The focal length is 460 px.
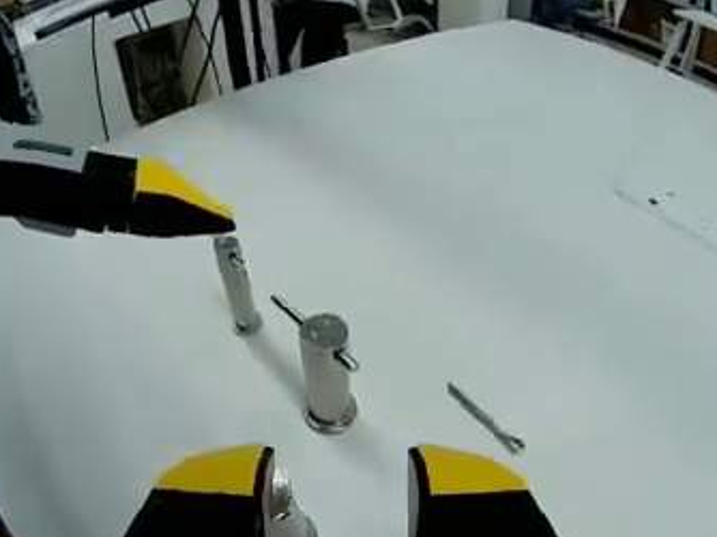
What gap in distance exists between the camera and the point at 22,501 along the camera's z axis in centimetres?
16.4

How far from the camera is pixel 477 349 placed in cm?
25.0

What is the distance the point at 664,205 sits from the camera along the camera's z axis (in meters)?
0.357

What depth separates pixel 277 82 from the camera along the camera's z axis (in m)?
0.567

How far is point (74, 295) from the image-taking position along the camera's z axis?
10.89 inches

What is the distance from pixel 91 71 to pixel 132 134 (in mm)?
1456

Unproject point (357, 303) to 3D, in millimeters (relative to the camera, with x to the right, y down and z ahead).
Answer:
(0, 22, 277)

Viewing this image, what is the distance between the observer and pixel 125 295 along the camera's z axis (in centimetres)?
28.0

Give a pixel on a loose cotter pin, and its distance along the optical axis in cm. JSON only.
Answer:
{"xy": [481, 415], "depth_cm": 21.8}

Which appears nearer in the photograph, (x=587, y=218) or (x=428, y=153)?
(x=587, y=218)

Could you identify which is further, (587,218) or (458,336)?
(587,218)

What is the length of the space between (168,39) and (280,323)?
2.210 m

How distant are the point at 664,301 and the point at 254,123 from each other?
0.429m

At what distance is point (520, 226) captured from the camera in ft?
1.092

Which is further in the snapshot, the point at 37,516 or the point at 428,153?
the point at 428,153

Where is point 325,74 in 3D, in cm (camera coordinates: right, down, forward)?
(-4.2, -26.9, 58.8)

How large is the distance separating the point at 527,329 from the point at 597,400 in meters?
0.062

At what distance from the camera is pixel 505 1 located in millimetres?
2936
